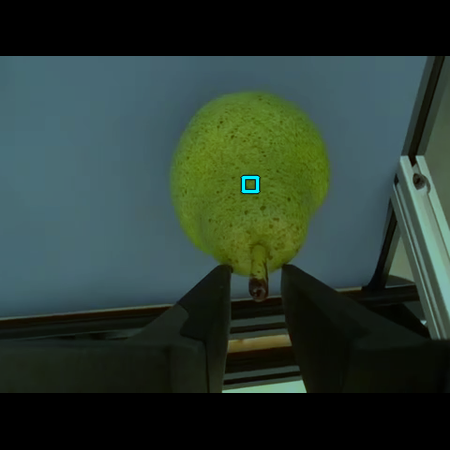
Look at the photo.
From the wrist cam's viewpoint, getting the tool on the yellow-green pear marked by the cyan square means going up.
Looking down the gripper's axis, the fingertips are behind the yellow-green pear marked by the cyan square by 2.0 cm.
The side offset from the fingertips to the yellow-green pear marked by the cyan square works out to 0.1 cm to the left.
